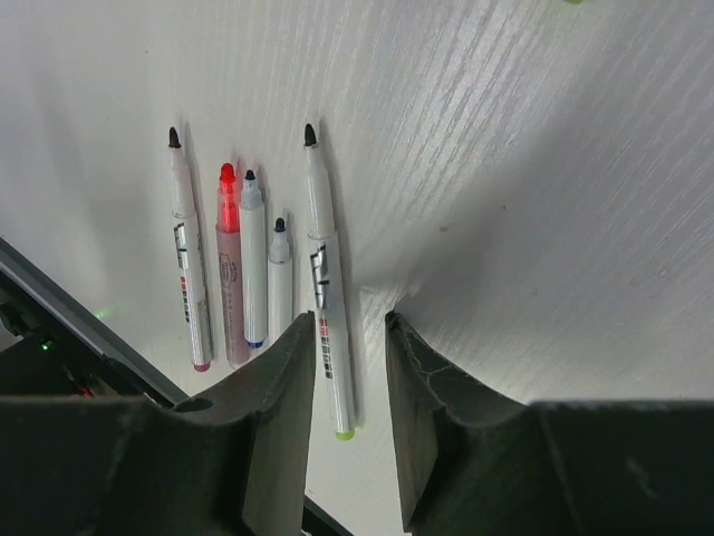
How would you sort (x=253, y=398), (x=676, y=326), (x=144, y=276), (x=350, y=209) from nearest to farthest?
(x=253, y=398), (x=676, y=326), (x=350, y=209), (x=144, y=276)

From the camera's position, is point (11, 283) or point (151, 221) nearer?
point (151, 221)

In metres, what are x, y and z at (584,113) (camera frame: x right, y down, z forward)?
(0.048, -0.033, 0.091)

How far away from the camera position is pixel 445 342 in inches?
5.63

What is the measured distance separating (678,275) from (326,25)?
0.340 feet

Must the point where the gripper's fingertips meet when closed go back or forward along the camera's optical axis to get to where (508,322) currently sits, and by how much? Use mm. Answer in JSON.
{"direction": "back", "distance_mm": 23}

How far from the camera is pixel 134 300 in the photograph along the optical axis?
25.8 centimetres

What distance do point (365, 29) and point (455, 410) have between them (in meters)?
0.091

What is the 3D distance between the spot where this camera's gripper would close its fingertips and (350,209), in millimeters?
38

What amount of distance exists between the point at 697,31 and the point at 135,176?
0.197 meters

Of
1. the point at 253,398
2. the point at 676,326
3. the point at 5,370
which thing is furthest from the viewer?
the point at 5,370

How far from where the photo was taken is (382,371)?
0.547 feet

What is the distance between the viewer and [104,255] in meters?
0.249

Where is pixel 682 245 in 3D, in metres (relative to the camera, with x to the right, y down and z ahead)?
(0.070, -0.005, 0.093)

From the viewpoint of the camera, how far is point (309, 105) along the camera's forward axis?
0.414 ft

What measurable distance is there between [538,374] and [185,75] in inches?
5.89

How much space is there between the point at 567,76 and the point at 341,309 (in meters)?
0.100

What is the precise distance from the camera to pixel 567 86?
9.0 centimetres

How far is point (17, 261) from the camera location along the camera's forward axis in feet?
1.144

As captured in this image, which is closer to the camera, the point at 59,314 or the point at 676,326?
the point at 676,326

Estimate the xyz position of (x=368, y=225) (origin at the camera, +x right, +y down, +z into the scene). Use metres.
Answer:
(0.004, -0.014, 0.136)

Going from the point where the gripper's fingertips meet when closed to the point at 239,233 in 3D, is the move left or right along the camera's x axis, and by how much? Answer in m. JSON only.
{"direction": "left", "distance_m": 0.043}

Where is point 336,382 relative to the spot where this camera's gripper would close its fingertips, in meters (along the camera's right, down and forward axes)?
(-0.006, 0.028, 0.024)

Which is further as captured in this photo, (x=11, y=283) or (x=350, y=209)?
(x=11, y=283)

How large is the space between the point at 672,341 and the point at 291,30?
0.412 feet

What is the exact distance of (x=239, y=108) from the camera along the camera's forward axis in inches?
5.55

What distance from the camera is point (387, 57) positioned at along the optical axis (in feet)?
0.352
